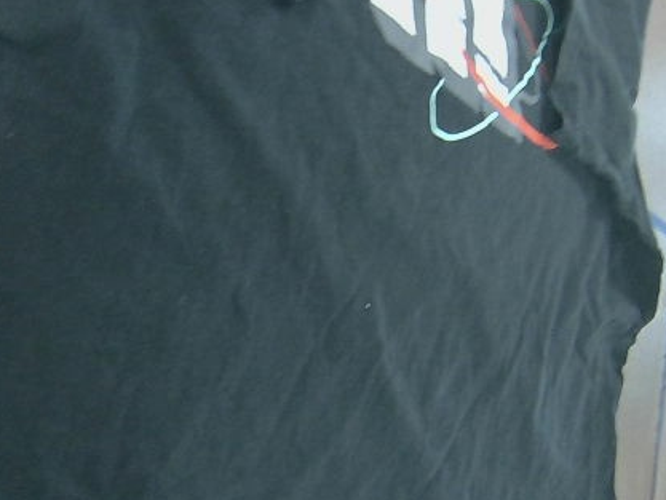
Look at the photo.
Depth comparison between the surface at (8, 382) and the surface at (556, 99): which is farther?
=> surface at (556, 99)
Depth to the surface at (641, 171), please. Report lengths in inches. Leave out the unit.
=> 26.3
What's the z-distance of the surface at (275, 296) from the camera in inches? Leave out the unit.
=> 13.3
